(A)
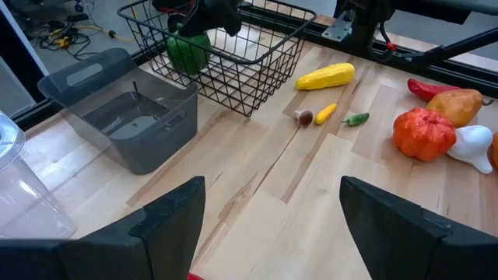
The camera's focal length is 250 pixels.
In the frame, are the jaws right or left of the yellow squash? Left.
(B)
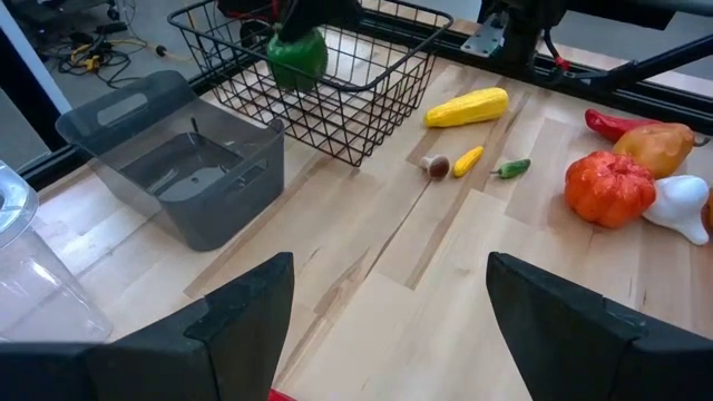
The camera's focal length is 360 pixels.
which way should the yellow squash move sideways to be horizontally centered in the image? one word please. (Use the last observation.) Left.
